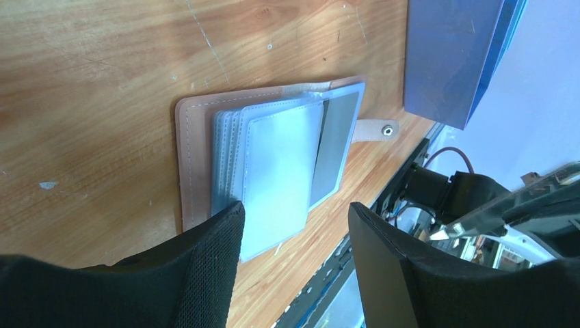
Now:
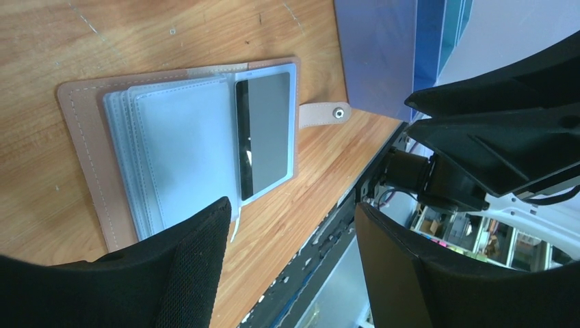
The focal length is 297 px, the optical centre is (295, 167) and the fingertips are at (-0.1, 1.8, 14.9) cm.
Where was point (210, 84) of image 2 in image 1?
[309, 107]
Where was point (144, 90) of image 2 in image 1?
[256, 113]
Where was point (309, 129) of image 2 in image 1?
[356, 144]
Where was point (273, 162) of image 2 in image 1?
[326, 177]
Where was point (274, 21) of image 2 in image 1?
[349, 38]
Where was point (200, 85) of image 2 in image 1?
[301, 108]
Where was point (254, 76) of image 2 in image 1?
[334, 95]
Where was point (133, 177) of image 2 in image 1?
[223, 190]
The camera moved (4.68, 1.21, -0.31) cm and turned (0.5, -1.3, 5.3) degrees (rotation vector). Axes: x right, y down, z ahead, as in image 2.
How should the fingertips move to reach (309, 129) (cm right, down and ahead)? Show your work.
Same point in image 1: (356, 144)
Lens distortion: small
Corrected for the turn = (356, 144) rotated by (-0.5, 1.3, -5.3) degrees = (361, 141)
Disparity in x = 361 − 309 = 52 px
Pixels from centre = 361 − 295 = 66 px
Depth = (focal length × move right − pixels from centre × move ahead) / disparity = (297 × 4.68 − 66 × (-0.31)) / 52 = (1389.96 − (-20.46)) / 52 = 1410.42 / 52 = 27.1 cm
Right of the camera = (x − centre x) × depth / focal length = (309 − 295) × 27.1 / 297 = 1.3 cm
Down from the camera = (y − centre y) × depth / focal length = (129 − 167) × 27.1 / 297 = -3.5 cm
From the fingertips = (right, down, depth) − fingertips = (1.3, -3.5, 27.1) − (-0.1, 1.8, 14.9) = (1.4, -5.3, 12.2) cm
If I closed now, would that point be between the fingertips? no
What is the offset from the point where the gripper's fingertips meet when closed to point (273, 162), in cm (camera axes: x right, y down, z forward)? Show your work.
Same point in image 1: (326, 177)
Lens distortion: small
Corrected for the turn = (326, 177) rotated by (-0.5, 1.3, -5.3) degrees = (334, 176)
Disparity in x = 334 − 273 = 61 px
Pixels from centre = 334 − 295 = 39 px
Depth = (focal length × move right − pixels from centre × move ahead) / disparity = (297 × 4.68 − 39 × (-0.31)) / 61 = (1389.96 − (-12.09)) / 61 = 1402.05 / 61 = 23.0 cm
Right of the camera = (x − centre x) × depth / focal length = (273 − 295) × 23.0 / 297 = -1.7 cm
Down from the camera = (y − centre y) × depth / focal length = (162 − 167) × 23.0 / 297 = -0.4 cm
From the fingertips = (right, down, depth) − fingertips = (-1.7, -0.4, 23.0) − (-0.1, 1.8, 14.9) = (-1.6, -2.2, 8.1) cm
If I closed now, would that point be between the fingertips? no
